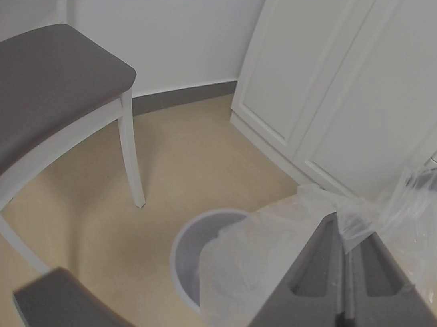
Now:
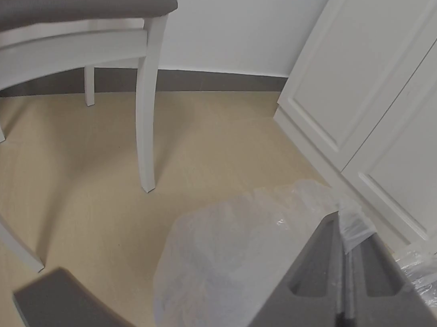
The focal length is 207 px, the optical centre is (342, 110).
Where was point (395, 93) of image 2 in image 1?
[322, 93]
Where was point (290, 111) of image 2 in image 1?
[243, 115]
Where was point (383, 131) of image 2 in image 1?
[318, 125]
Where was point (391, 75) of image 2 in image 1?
[317, 79]
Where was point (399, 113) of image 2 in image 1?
[327, 109]
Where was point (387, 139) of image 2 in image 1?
[322, 131]
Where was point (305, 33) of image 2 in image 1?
[247, 39]
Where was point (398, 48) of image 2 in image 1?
[320, 55]
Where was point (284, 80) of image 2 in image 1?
[234, 84]
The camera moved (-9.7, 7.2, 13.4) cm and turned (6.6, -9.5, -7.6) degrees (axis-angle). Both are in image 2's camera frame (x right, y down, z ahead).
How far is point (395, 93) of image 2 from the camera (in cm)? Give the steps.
In image 1: (322, 93)
Lens distortion: small
With the camera's turn undone = (322, 93) rotated by (-6.6, 9.5, 7.6) degrees = (357, 117)
Parallax in x = 357 − 395 = -38 px
Pixels from centre = 357 − 342 = 15 px
Depth = (focal length × move right − pixels from centre × move ahead) ÷ parallax = (207 × (-9.7) − 15 × 13.4) ÷ (-38) = (-2007.9 − 201) ÷ (-38) = -2208.9 ÷ (-38) = 58.1 cm
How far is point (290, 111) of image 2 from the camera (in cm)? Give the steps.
In image 1: (243, 115)
Lens distortion: too large to triangulate
Depth ≈ 80.7 cm
